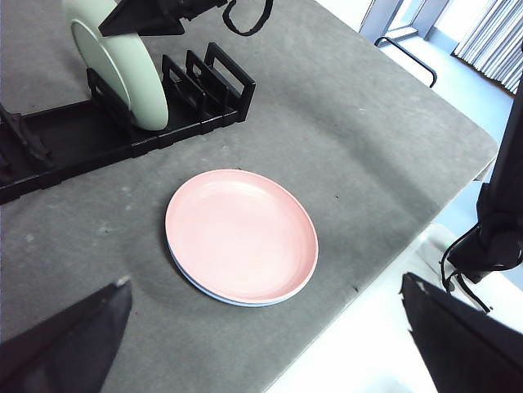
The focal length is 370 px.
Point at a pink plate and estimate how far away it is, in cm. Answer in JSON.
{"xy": [242, 237], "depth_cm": 49.4}
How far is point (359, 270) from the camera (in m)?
0.526
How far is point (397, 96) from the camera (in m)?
0.878
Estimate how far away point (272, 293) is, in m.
0.451
